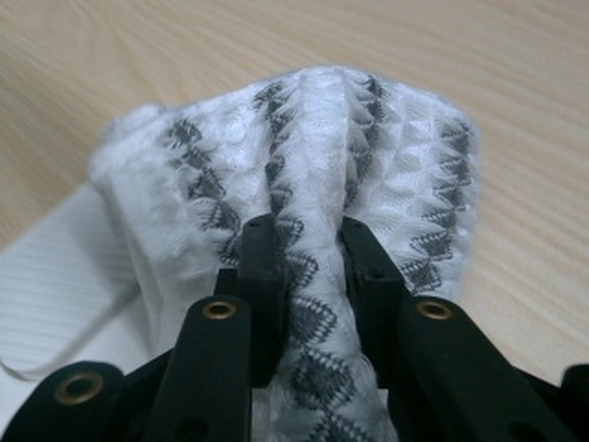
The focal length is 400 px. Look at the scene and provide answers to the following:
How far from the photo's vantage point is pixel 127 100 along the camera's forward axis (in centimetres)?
18.1

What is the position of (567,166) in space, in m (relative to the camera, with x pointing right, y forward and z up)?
(0.110, 0.169, 0.022)

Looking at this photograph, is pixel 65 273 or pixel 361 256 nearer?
pixel 361 256

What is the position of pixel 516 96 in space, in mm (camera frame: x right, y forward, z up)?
(100, 188, 56)

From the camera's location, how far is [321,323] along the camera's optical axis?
2.78 inches

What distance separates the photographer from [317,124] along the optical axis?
9.0 centimetres

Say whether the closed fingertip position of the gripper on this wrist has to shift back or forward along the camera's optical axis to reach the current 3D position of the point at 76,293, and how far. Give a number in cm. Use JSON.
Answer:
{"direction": "forward", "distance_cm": 2.1}

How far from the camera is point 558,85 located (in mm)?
193

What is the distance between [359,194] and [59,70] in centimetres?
17.5

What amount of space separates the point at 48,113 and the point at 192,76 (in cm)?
6.9

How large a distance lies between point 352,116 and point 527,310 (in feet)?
0.306

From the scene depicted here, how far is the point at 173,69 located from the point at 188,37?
0.96 inches

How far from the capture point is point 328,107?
0.304 ft

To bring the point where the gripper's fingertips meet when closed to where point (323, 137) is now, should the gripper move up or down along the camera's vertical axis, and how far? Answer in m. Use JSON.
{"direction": "up", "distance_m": 0.027}

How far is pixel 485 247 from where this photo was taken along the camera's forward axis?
0.490 feet

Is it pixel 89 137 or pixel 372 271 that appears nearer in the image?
pixel 372 271

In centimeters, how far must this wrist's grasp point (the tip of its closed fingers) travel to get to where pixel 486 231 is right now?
8.1

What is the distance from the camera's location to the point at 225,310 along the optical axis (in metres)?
0.071

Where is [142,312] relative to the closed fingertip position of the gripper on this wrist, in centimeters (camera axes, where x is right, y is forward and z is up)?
(-5.2, 1.9, -2.2)

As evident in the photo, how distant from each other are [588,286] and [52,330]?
7.17 inches

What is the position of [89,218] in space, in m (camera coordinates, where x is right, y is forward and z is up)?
(-0.079, 0.148, 0.001)

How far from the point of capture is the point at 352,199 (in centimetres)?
10.2

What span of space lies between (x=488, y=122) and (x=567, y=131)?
0.033m

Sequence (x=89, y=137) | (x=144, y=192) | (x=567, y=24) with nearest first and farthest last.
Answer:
(x=144, y=192) → (x=89, y=137) → (x=567, y=24)

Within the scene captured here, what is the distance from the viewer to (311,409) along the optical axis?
6.6cm

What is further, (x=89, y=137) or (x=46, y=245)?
(x=89, y=137)

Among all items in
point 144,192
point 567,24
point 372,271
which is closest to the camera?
point 372,271
